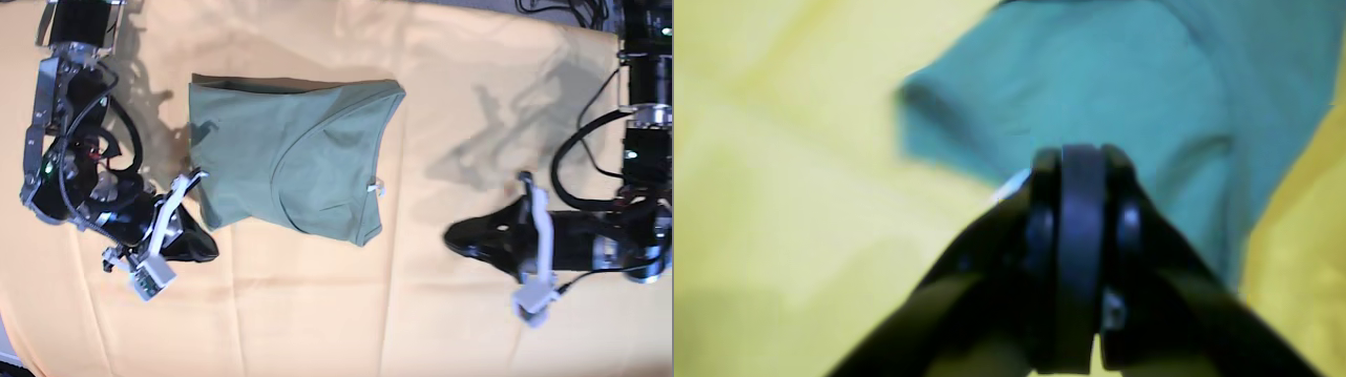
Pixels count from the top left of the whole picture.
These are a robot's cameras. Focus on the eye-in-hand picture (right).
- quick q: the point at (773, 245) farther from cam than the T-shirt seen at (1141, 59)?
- nope
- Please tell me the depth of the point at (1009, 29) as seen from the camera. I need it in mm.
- Depth: 327 mm.
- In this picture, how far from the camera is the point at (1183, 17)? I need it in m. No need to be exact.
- About 0.35 m from the camera.
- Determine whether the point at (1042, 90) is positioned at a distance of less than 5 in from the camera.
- nope
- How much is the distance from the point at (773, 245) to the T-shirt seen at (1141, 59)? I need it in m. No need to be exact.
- I'd say 0.23 m.
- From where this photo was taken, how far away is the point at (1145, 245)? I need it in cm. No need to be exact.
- Its depth is about 9 cm.
